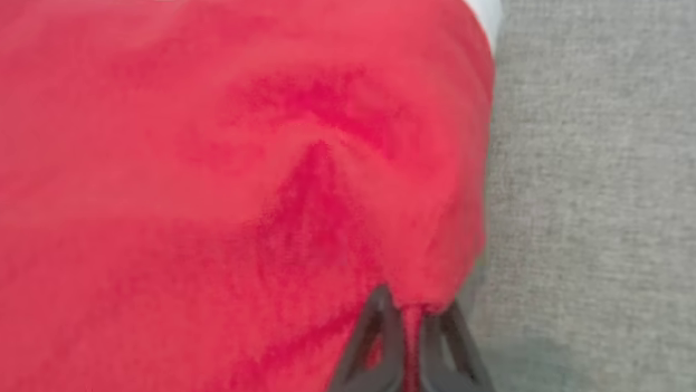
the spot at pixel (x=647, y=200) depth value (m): 0.12
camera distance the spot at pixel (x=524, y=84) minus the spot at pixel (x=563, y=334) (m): 0.03
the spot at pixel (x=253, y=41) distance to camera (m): 0.14
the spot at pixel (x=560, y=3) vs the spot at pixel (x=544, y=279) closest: spot at pixel (x=544, y=279)
